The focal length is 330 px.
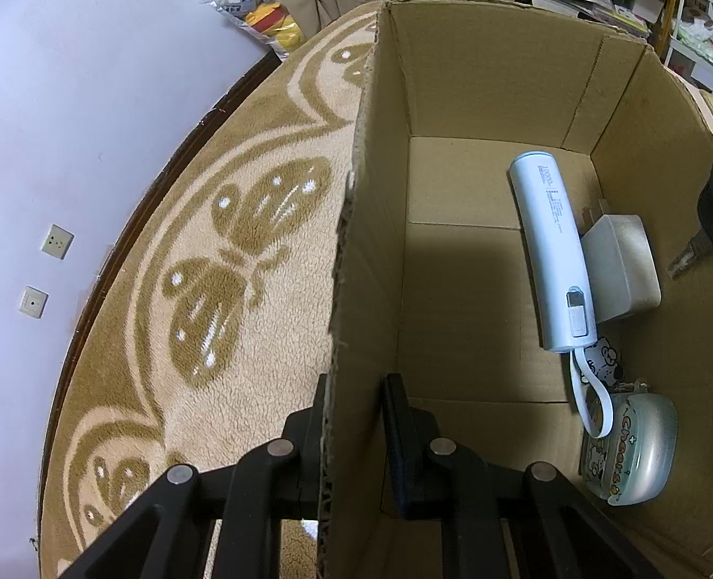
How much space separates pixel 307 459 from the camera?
0.074 metres

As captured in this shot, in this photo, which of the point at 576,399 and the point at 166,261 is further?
the point at 166,261

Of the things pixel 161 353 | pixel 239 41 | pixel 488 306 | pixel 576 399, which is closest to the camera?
pixel 576 399

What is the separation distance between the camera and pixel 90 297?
0.821m

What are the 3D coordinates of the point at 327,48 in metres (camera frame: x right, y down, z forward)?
(-0.035, -0.291, 0.321)

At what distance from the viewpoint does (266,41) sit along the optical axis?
2.732ft

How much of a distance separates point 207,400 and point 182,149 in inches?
39.70

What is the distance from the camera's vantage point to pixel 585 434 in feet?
0.425

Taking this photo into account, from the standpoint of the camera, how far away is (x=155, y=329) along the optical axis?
0.792 ft

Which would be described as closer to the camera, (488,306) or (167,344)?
(488,306)

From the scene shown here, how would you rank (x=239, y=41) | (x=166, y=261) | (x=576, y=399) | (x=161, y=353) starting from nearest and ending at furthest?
1. (x=576, y=399)
2. (x=161, y=353)
3. (x=166, y=261)
4. (x=239, y=41)

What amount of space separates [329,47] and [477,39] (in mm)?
279

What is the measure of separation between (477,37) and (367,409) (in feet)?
0.566

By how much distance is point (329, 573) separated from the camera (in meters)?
0.062

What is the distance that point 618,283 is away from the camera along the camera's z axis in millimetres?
121

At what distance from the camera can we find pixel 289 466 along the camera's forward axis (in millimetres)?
71

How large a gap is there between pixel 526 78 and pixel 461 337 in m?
0.149

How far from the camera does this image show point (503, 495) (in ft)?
0.198

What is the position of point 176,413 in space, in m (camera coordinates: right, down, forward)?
(-0.135, 0.092, 0.208)

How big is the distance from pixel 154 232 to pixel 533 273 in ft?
1.065

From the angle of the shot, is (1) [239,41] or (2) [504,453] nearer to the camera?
(2) [504,453]

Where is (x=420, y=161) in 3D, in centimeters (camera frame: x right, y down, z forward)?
(4.1, -8.3, 20.0)

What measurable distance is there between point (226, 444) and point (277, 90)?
0.343 m
